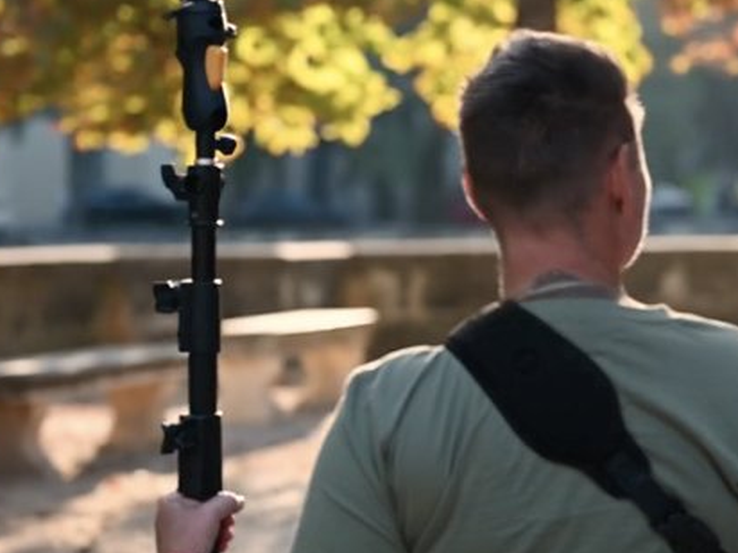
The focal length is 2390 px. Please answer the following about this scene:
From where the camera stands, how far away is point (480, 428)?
252 centimetres

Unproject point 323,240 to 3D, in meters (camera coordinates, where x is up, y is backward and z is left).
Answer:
(0.79, -52.71, 1.00)

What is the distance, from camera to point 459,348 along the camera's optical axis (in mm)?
2563

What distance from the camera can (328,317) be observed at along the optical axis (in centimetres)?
1578

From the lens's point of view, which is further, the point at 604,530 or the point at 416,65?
the point at 416,65

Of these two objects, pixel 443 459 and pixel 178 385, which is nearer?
pixel 443 459

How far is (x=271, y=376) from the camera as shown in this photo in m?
14.8

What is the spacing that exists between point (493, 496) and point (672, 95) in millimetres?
71033

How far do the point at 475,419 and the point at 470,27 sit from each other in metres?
14.0

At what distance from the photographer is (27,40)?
526 inches

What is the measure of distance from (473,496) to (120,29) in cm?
1106

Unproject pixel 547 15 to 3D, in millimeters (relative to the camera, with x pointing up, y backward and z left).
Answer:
(1636, -14896, -1113)

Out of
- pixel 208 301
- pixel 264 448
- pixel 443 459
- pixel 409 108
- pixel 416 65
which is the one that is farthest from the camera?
pixel 409 108

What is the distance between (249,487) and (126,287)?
6234 millimetres

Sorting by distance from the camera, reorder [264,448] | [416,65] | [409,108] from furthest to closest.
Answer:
[409,108] > [416,65] > [264,448]

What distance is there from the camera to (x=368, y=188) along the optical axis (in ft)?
232

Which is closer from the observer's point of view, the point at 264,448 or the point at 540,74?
the point at 540,74

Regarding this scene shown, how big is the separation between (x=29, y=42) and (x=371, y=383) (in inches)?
434

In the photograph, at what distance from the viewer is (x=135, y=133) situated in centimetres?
1453

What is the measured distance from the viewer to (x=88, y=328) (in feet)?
58.3

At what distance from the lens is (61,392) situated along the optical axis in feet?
40.8

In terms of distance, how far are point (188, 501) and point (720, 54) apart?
51.6 ft

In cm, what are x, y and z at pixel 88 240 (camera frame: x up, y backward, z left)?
(82, -5470, 633)
